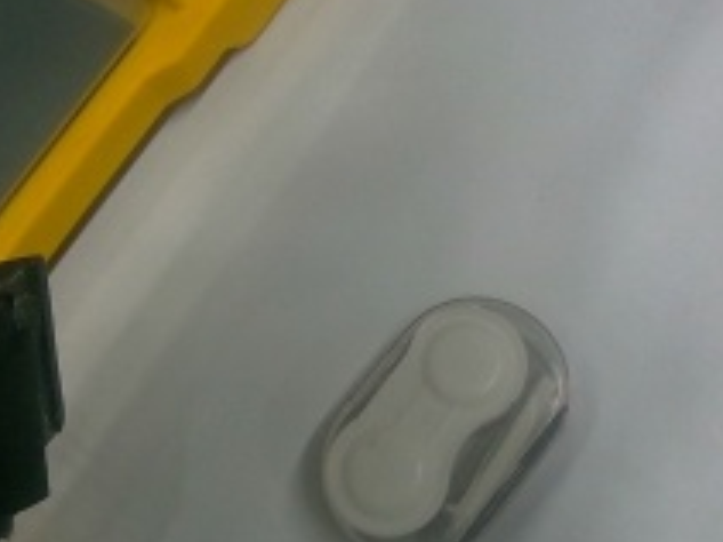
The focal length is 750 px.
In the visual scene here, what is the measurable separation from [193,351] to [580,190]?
11.2cm

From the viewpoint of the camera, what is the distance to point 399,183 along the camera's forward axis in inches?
8.15

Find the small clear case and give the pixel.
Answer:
(447, 427)

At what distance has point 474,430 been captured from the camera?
0.535 ft

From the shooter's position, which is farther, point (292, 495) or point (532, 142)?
point (532, 142)

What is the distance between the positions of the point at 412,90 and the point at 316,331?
0.076 metres

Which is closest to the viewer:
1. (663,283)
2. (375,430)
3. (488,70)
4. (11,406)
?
(11,406)

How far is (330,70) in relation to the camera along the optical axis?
0.734ft

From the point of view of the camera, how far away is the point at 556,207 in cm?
19.7

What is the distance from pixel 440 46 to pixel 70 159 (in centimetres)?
11.0

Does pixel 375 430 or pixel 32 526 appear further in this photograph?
pixel 32 526

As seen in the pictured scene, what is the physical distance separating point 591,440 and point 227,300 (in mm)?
100

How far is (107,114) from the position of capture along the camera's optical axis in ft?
0.660

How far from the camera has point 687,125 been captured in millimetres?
200

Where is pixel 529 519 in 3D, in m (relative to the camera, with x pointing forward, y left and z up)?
(0.172, -0.039, -0.057)

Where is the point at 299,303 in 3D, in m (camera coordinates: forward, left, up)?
(0.199, 0.017, -0.009)

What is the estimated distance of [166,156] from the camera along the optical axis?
222mm

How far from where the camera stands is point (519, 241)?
0.642ft
